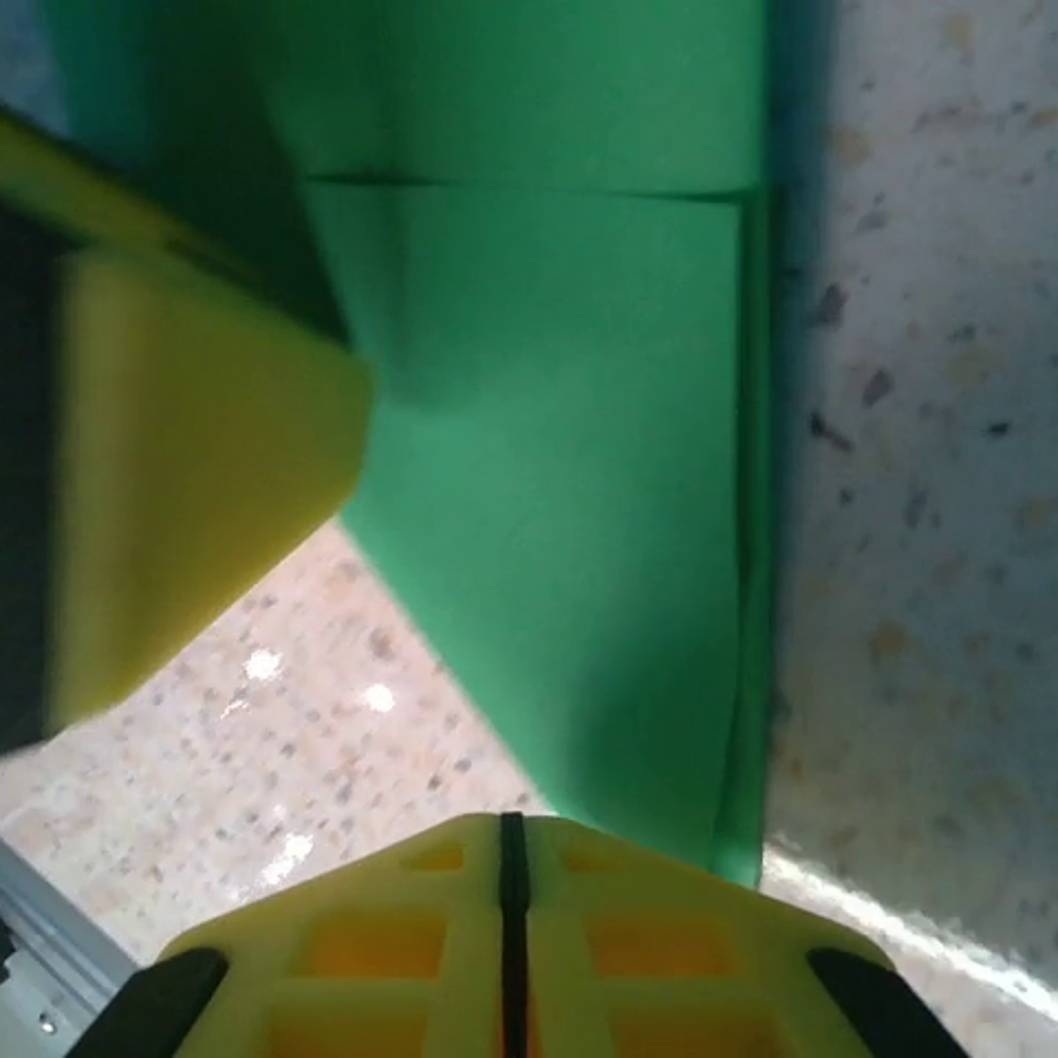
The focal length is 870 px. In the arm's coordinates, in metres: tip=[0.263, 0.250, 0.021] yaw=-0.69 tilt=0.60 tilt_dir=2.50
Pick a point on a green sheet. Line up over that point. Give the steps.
Green sheet: pixel (534, 199)
Going straight down, the gripper lands at: (581, 778)
Gap right in the image ≈ -0.006 m
Gap up in the image ≈ 0.065 m
Image right, in the arm's axes = (cos(yaw), sin(yaw)) = (cos(-0.69), sin(-0.69)) = (0.771, -0.637)
Image up, in the arm's axes = (-sin(yaw), cos(yaw)) = (0.637, 0.771)
Move = gap right * image right + gap up * image up = -0.006 * (0.771, -0.637) + 0.065 * (0.637, 0.771) = (0.037, 0.054) m
Goal = tip + move = (0.263, 0.250) + (0.037, 0.054) = (0.300, 0.304) m
Distance to move = sqrt(0.037^2 + 0.054^2) = 0.065 m
Lined up before the move (within 0.02 m)? 0.065 >= 0.02, so no
